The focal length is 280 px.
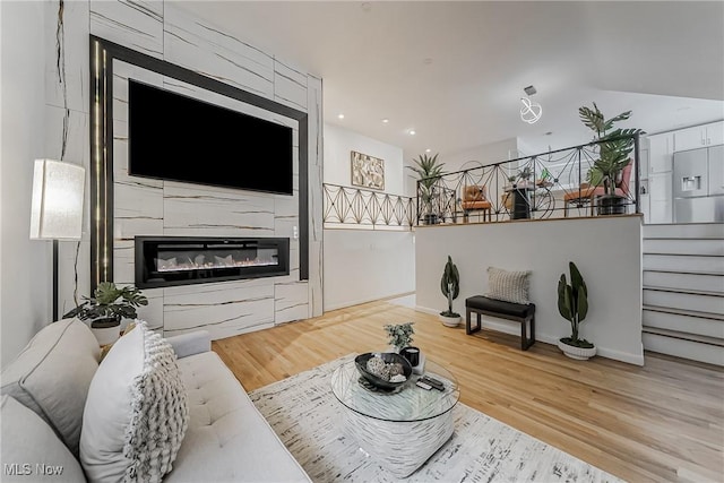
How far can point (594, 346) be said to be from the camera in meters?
2.91

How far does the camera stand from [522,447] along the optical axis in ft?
5.37

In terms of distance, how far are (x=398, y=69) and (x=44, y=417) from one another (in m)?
4.62

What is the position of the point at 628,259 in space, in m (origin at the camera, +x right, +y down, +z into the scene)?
(2.67, 0.18, 2.79)

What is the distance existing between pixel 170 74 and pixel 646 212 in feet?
30.0

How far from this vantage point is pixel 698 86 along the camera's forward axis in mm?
3391

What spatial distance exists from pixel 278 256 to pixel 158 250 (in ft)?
4.53

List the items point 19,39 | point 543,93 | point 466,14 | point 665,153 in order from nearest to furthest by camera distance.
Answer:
point 19,39 → point 466,14 → point 543,93 → point 665,153

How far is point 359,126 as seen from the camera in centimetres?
592

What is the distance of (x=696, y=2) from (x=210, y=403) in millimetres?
4733

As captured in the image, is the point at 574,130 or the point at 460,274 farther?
the point at 574,130

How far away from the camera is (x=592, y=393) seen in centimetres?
221

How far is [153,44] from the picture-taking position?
116 inches

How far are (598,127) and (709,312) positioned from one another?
91.2 inches

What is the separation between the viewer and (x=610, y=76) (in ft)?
13.1

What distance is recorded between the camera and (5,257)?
4.95ft

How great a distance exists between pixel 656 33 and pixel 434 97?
2.65 meters

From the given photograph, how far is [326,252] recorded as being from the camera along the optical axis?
4926mm

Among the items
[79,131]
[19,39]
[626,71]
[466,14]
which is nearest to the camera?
[19,39]

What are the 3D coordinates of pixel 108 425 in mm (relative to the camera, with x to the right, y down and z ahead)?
(-708, 514, 776)

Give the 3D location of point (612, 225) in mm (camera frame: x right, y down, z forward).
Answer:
(2595, -164, 2881)

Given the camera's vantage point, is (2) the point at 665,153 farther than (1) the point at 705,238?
Yes
